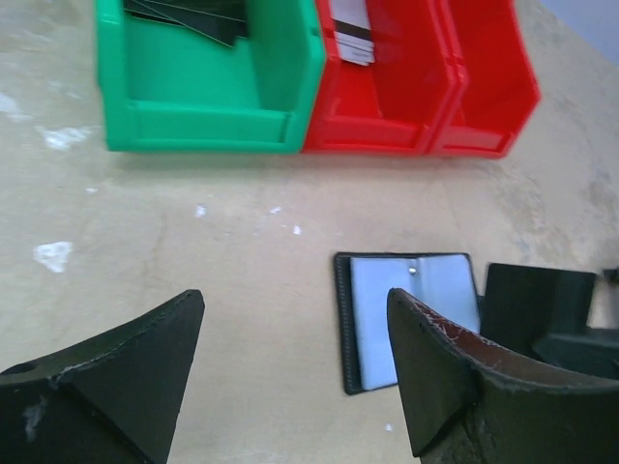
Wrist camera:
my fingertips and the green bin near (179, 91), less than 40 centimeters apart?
yes

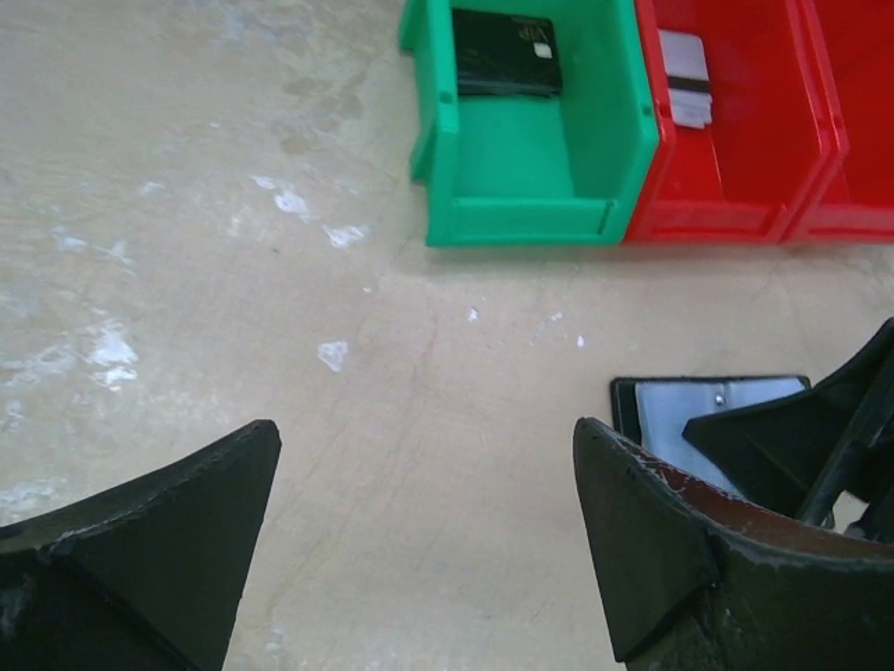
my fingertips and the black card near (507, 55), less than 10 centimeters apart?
no

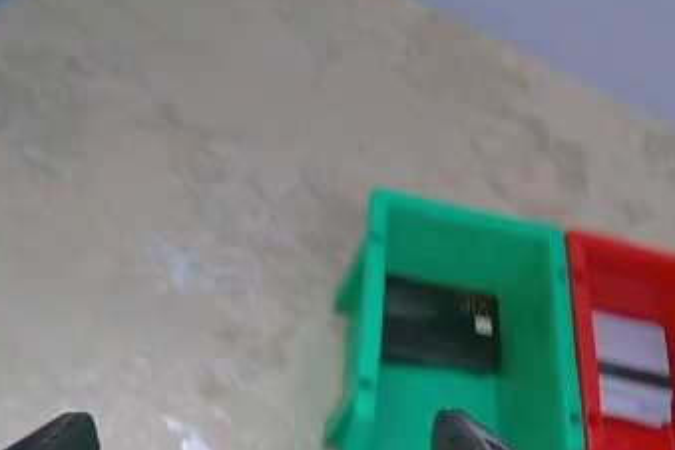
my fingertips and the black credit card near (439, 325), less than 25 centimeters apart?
no

